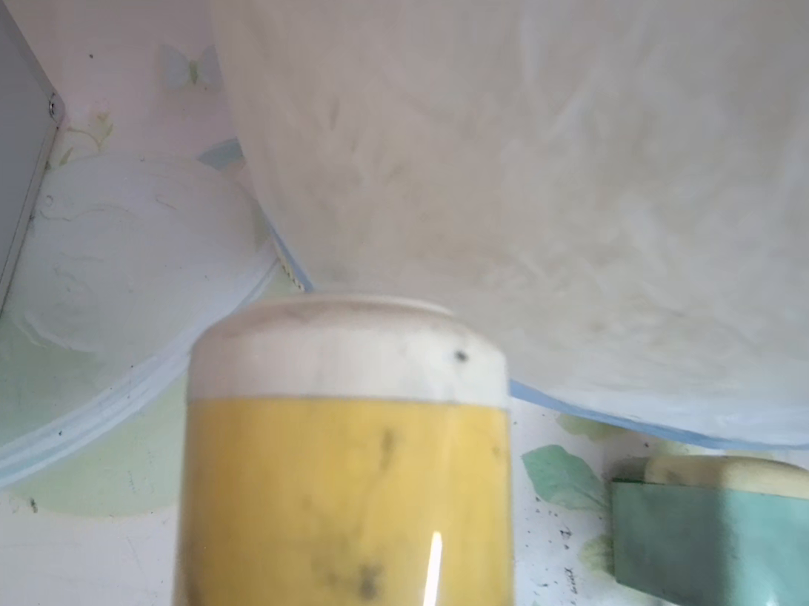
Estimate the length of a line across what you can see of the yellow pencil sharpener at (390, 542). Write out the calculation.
Physical size ≈ 4.6 cm
Endpoints: (178, 542), (512, 542)
Apparent size = 512 − 178 = 334 px
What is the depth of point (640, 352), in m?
0.123
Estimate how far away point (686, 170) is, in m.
0.074
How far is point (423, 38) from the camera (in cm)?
7.9
